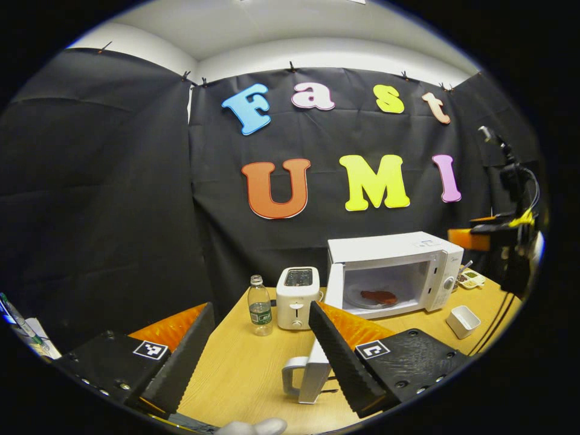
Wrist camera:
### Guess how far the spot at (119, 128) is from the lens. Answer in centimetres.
Around 43.3 centimetres.

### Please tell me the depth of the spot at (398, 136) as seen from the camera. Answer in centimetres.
Roughly 80.6 centimetres.

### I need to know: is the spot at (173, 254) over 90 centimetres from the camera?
No

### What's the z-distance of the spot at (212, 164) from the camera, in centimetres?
79.4 centimetres, roughly.

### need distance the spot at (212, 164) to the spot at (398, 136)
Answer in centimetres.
About 94.0 centimetres, straight-line.

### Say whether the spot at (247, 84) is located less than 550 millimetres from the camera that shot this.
No

